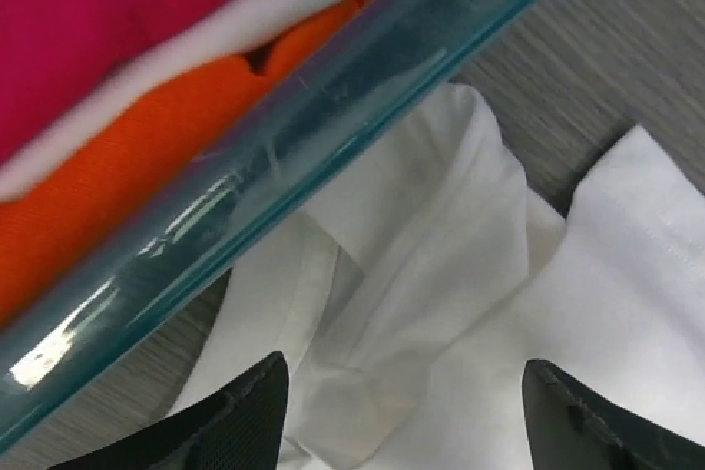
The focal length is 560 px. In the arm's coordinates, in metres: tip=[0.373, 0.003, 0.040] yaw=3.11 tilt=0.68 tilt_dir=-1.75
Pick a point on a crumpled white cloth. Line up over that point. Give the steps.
Crumpled white cloth: at (436, 313)
Going straight down, the gripper lands at: (404, 354)
Error right in the image ≈ 0.009 m
Error up in the image ≈ 0.012 m
Image right, in the arm's axes = (cos(yaw), sin(yaw)) = (cos(3.11), sin(3.11)) = (-1.000, 0.032)
Image up, in the arm's axes = (-sin(yaw), cos(yaw)) = (-0.032, -1.000)
Move = error right × image right + error up × image up = 0.009 × (-1.000, 0.032) + 0.012 × (-0.032, -1.000) = (-0.009, -0.012) m
Goal = tip + move = (0.373, 0.003) + (-0.009, -0.012) = (0.364, -0.009) m
Distance to move = √((-0.009)² + (-0.012)²) = 0.015 m
Lined up before the move (within 0.02 m)? 0.015 < 0.02, so yes
